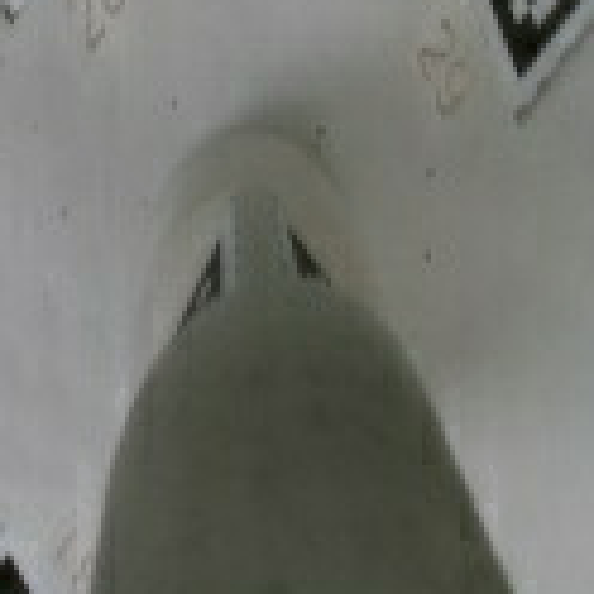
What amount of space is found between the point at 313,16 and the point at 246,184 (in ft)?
0.069

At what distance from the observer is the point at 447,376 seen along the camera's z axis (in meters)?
0.147

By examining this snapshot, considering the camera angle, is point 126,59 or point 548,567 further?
point 548,567

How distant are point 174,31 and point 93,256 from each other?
0.089 ft

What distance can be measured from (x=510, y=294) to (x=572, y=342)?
0.044 ft

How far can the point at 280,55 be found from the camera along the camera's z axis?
0.439ft

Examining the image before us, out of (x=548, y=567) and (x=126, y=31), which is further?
(x=548, y=567)

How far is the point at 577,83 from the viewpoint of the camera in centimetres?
14.1

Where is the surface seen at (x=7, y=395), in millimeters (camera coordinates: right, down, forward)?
(-54, 10, 137)

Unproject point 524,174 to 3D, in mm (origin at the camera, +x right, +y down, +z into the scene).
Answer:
(41, -12, 142)

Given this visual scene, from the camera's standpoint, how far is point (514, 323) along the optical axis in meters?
0.146

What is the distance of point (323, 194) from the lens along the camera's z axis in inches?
5.31

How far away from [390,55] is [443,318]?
0.030 m

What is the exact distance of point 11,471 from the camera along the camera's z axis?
0.139 metres

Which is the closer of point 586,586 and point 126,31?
point 126,31

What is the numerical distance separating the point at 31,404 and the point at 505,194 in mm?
90

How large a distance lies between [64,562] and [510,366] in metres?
0.088

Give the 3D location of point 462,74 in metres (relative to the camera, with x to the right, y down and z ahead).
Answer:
(0.029, -0.022, 0.138)

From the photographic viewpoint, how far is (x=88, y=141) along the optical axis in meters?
0.132

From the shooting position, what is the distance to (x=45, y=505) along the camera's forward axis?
0.141 metres

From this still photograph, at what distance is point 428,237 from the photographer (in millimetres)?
142
